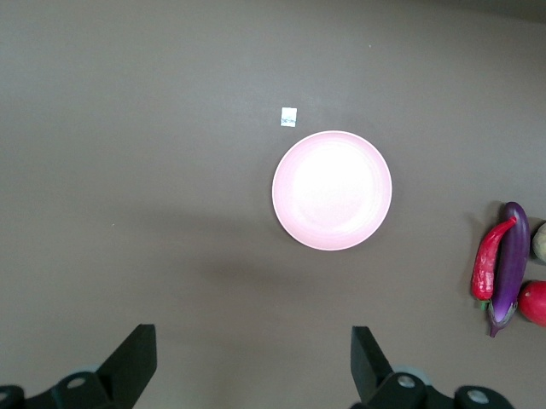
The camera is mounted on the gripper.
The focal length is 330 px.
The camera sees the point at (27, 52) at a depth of 52.3 cm.
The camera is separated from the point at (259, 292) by 59.2 cm.
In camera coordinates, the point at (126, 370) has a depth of 12.1 cm.
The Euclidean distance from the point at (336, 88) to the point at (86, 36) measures 40.9 cm.
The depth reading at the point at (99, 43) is 52.3 cm.
